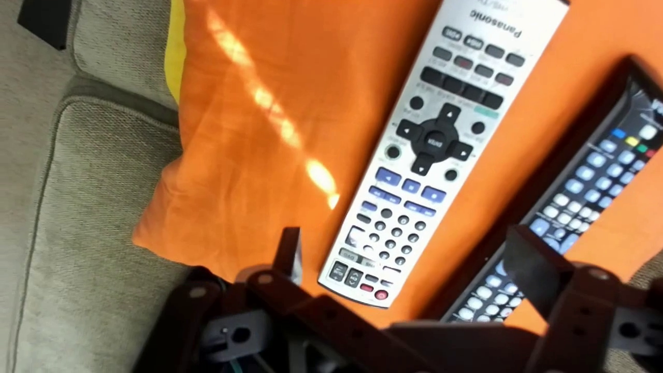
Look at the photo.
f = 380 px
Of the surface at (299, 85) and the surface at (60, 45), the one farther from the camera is the surface at (60, 45).
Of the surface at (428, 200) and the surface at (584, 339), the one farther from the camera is the surface at (428, 200).
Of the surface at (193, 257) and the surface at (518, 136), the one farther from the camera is the surface at (193, 257).
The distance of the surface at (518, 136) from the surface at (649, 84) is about 6.6 cm.
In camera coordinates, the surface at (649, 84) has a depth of 19.6 cm.
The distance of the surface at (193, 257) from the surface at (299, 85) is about 17.6 cm.
